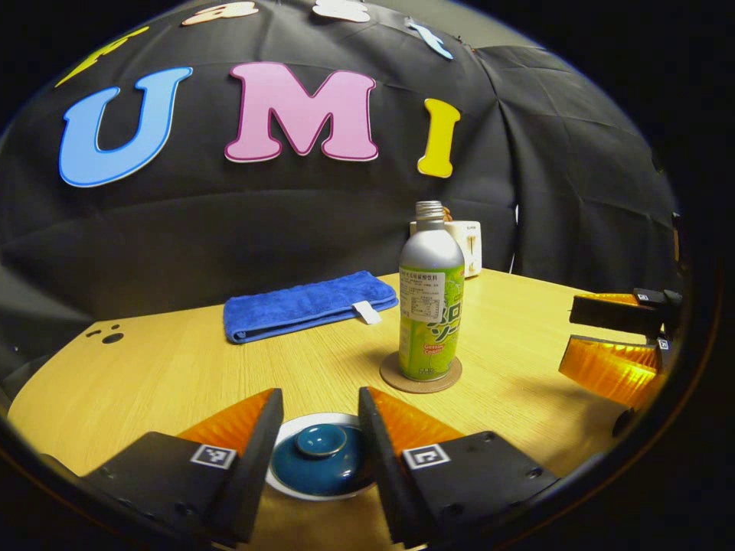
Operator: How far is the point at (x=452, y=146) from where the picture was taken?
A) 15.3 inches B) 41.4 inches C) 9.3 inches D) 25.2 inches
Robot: D
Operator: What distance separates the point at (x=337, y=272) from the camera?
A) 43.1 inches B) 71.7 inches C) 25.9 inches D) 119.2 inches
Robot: C
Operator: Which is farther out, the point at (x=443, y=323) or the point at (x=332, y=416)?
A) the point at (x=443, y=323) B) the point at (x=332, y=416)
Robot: A
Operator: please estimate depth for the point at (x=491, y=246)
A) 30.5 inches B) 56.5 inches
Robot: A
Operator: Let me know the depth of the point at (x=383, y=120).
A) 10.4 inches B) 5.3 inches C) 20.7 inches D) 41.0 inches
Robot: C
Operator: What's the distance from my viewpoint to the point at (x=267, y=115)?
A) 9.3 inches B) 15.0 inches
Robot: B
